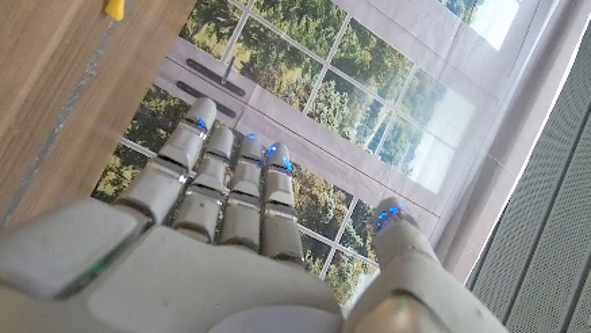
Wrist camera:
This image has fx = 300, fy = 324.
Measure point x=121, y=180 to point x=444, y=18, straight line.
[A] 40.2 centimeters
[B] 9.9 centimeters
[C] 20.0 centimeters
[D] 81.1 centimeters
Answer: D
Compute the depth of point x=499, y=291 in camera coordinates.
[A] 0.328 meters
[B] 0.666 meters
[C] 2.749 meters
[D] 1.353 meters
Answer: D
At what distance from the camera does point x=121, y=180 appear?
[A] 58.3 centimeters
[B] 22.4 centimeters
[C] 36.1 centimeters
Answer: A
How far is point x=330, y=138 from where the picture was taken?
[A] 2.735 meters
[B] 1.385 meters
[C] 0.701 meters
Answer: C
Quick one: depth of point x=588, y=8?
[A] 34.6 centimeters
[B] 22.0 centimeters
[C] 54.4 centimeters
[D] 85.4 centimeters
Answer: D
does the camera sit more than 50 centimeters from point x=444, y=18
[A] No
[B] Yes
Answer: B
